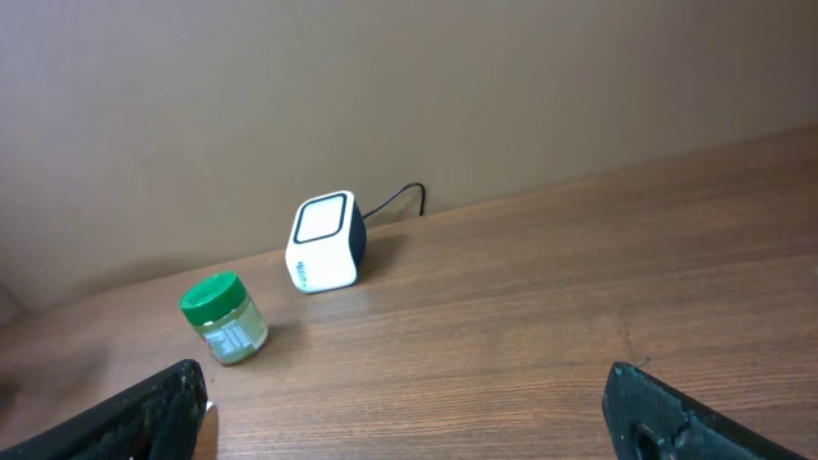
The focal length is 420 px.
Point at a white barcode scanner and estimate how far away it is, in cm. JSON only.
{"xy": [327, 235], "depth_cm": 52.3}
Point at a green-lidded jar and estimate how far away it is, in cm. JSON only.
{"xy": [217, 306], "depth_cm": 42.5}
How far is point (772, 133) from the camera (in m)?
0.527
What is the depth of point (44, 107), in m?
0.663
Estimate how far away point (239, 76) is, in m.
0.594
